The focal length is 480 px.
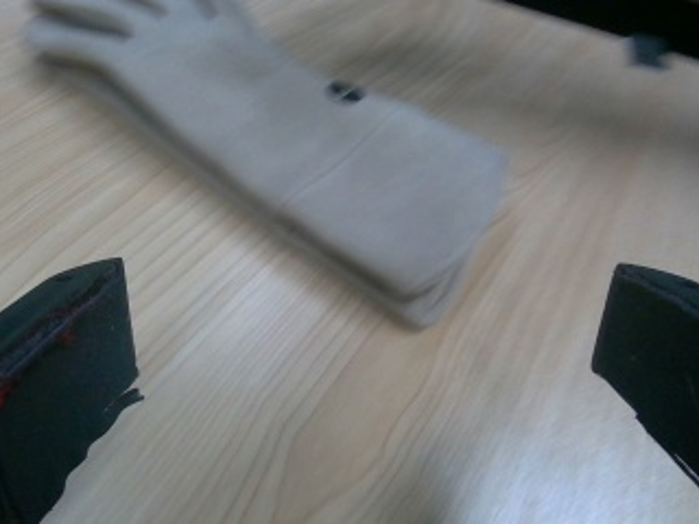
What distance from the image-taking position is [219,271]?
167 millimetres

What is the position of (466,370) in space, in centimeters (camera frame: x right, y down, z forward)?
(3.7, 3.4, 15.3)

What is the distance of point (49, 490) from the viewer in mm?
64

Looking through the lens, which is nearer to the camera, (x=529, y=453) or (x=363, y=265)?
(x=529, y=453)

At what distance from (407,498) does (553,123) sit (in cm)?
20.9

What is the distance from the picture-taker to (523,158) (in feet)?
0.76

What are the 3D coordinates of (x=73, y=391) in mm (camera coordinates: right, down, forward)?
(-42, 20, 69)

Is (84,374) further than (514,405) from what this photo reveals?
No

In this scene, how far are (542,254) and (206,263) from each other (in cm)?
12.9

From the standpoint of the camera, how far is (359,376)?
0.482ft

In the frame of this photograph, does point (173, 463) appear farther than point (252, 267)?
No

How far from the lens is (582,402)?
0.15m

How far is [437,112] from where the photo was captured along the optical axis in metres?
0.25

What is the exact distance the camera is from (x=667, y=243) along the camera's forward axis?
20.4cm

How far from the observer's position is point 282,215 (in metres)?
0.18

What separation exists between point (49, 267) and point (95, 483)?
8.0 cm

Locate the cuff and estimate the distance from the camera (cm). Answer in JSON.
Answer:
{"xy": [424, 247], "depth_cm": 17.7}

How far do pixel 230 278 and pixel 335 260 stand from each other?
38 millimetres
